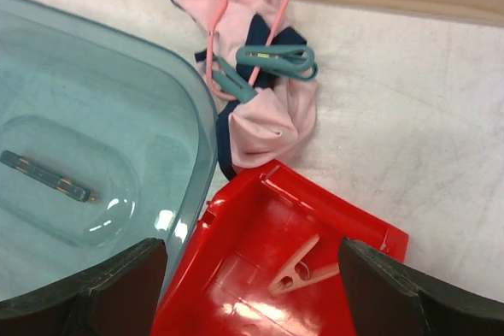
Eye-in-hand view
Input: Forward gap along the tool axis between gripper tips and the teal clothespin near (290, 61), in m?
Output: 0.143 meters.
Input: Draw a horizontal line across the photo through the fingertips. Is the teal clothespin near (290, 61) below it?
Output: No.
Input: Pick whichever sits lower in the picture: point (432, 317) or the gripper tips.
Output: Point (432, 317).
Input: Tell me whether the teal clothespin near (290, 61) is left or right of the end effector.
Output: Right.
